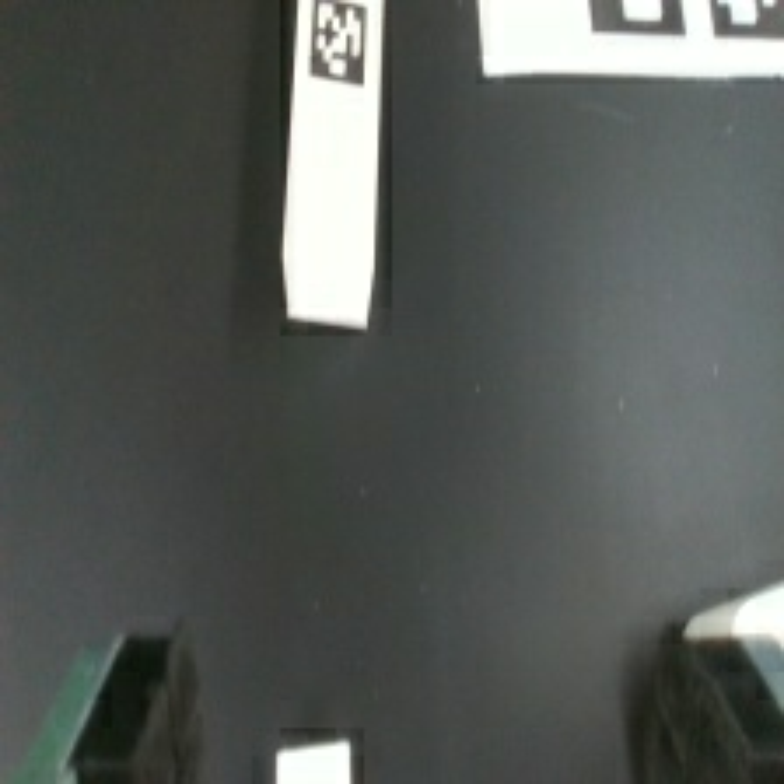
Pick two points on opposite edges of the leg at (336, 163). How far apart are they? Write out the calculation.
Physical size ~ 3.1 cm
Opposite edges: (290, 161), (377, 165)
Size in pixels = sqrt((377 - 290)**2 + (165 - 161)**2) = 87 px
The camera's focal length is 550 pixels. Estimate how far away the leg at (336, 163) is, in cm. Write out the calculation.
Depth = focal length * physical size / size in pixels = 550 * 3.1 / 87 = 19.6 cm
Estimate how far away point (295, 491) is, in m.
0.200
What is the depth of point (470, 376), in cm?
21.6
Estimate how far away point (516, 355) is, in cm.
22.0
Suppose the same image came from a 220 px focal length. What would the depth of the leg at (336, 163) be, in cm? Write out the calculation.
Depth = focal length * physical size / size in pixels = 220 * 3.1 / 87 = 7.8 cm
